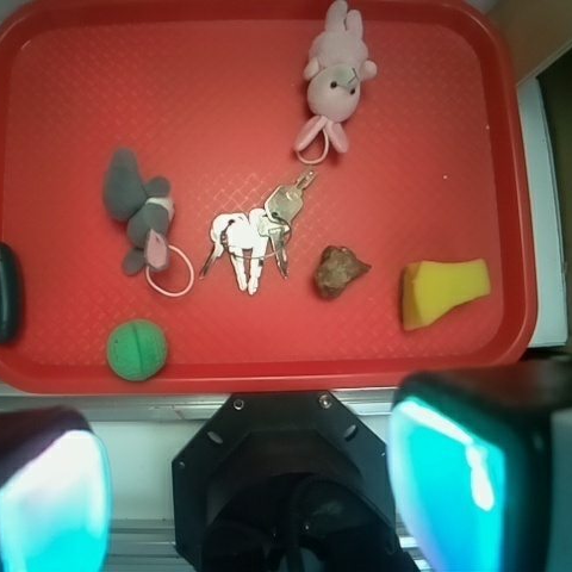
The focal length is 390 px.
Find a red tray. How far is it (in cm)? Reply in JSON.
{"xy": [248, 72], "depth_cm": 29.8}
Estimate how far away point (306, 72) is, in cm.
27.4
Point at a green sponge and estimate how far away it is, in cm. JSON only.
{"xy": [443, 292], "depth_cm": 25.8}
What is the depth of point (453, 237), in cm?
29.2
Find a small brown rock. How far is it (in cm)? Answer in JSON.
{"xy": [341, 269], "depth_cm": 25.8}
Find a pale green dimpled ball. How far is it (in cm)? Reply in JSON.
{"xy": [137, 348], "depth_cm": 25.7}
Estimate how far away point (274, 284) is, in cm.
28.9
